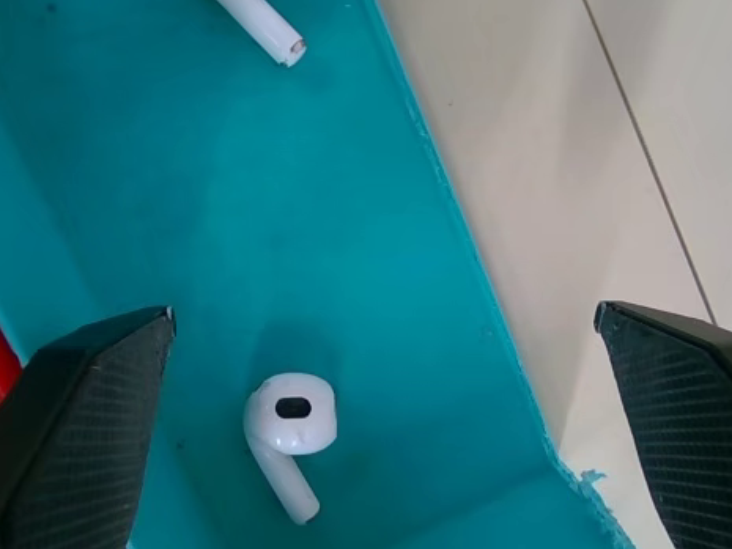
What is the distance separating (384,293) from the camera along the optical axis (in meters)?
0.20

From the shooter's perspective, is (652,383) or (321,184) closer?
(652,383)

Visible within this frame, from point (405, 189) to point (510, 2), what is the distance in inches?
2.62

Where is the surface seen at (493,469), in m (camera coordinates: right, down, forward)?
(0.043, 0.066, 0.211)

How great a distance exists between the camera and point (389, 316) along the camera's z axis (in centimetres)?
19.7

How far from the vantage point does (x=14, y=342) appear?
0.11 meters

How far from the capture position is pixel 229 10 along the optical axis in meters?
0.16

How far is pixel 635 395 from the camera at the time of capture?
0.09 m

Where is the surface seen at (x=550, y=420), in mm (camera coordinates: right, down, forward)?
(63, 50, 213)

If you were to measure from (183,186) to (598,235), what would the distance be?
0.14 m

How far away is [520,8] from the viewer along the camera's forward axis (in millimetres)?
193

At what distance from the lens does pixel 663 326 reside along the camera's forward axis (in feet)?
0.27

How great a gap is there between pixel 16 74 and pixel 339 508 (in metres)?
0.16

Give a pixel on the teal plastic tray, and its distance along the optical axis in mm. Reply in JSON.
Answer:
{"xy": [145, 211], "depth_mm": 192}

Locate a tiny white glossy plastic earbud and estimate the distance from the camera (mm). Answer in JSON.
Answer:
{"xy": [288, 439], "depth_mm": 173}

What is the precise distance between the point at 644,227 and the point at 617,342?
0.431ft

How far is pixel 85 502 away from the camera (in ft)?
0.23

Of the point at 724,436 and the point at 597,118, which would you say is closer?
the point at 724,436
